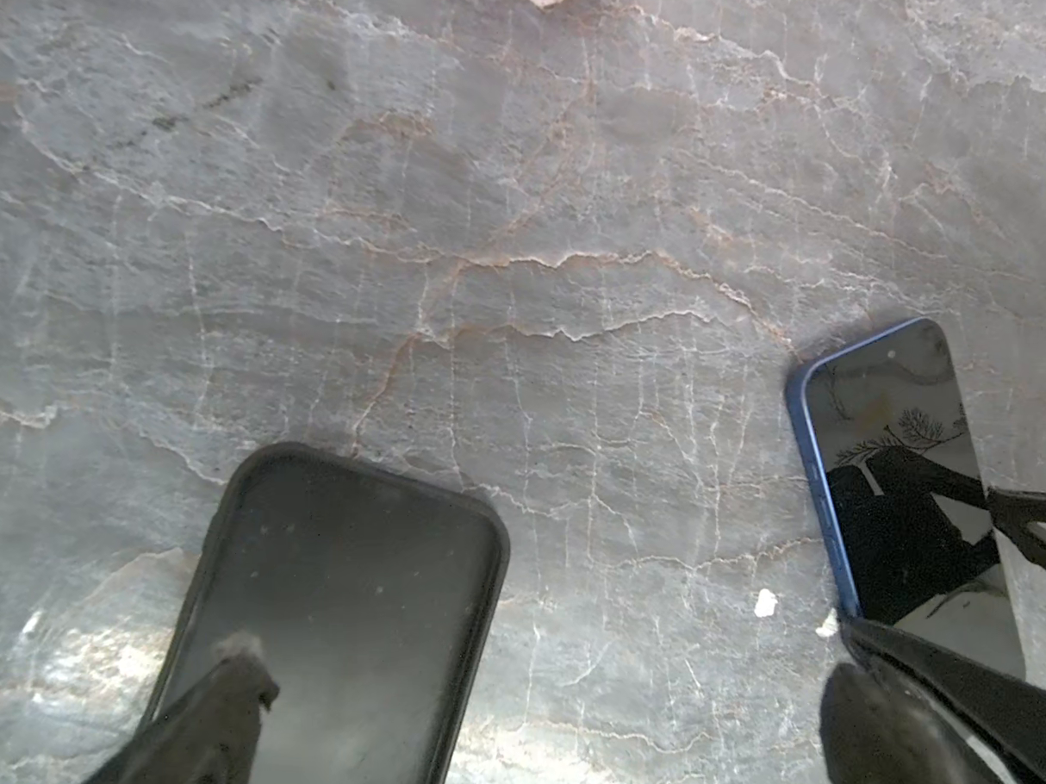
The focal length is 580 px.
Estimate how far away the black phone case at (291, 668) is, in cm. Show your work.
True size ≈ 7.6 cm
Edges: (175, 633), (460, 719)
Size in the image = √((460 - 175)² + (719 - 633)²) = 298 px
Depth = focal length · true size / size in the image = 580 · 7.6 / 298 = 14.8 cm
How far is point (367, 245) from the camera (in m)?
0.160
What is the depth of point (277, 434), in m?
0.150
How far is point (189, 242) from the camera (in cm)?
14.6
